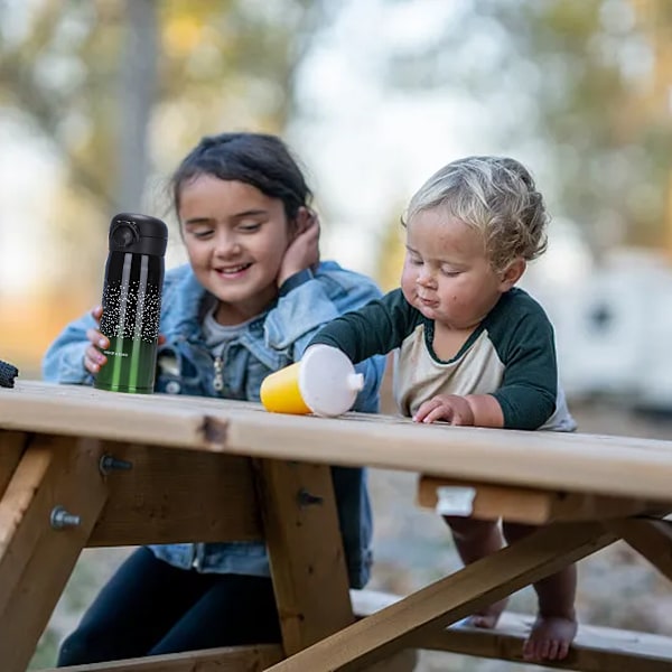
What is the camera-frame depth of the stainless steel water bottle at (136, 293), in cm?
422.9
